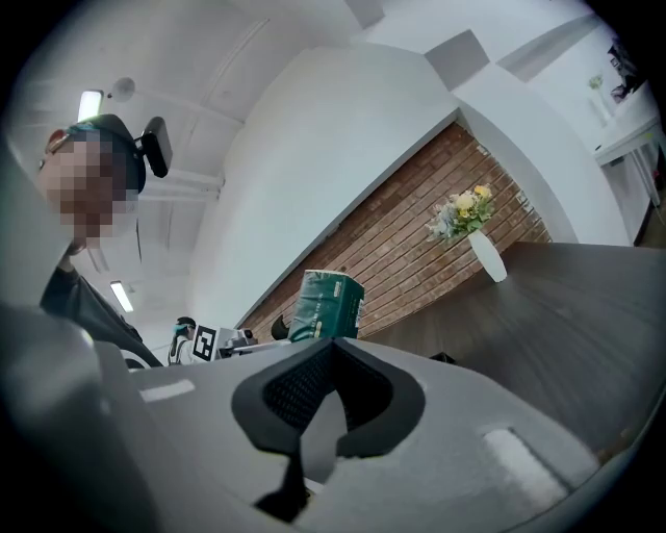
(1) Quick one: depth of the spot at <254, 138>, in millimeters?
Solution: 1103mm
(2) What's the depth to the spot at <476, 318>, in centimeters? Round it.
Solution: 39cm
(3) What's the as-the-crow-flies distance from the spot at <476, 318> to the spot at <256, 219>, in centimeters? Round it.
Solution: 142cm
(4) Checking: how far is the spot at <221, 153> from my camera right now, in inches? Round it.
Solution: 53in
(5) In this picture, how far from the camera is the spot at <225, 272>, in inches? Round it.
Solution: 59in
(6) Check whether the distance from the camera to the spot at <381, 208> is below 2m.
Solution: yes
